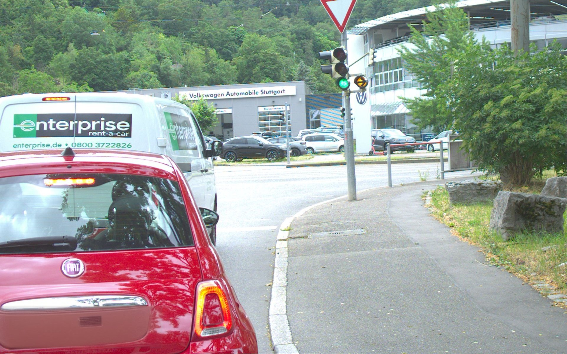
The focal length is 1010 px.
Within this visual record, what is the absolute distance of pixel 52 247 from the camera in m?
4.47

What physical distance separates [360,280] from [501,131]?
346 inches

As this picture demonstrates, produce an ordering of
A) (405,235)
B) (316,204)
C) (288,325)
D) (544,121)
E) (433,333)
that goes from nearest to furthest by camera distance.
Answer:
1. (433,333)
2. (288,325)
3. (405,235)
4. (544,121)
5. (316,204)

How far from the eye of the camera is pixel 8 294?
4.10 m

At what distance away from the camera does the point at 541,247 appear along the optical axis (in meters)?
10.7

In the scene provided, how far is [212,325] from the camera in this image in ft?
13.9

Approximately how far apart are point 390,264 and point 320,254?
5.06ft

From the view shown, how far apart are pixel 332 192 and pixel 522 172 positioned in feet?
19.1

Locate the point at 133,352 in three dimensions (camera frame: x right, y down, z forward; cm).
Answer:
(-59, 72, 406)

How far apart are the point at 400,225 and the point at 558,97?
519 centimetres

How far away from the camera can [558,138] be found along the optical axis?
17.4 metres

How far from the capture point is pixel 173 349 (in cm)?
410

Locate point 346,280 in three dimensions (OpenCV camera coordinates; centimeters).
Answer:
(64, 105, 994)

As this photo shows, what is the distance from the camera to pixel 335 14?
19.9 m

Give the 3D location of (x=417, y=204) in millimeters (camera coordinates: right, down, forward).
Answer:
(2355, 532, 17521)

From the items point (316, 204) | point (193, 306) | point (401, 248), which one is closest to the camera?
point (193, 306)

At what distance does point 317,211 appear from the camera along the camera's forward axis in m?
18.8

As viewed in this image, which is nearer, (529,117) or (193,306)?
(193,306)

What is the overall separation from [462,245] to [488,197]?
3909 millimetres

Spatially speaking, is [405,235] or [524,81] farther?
[524,81]

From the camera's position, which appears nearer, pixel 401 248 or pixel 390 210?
pixel 401 248

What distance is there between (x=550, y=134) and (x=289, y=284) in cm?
891

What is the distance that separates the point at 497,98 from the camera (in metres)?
18.4
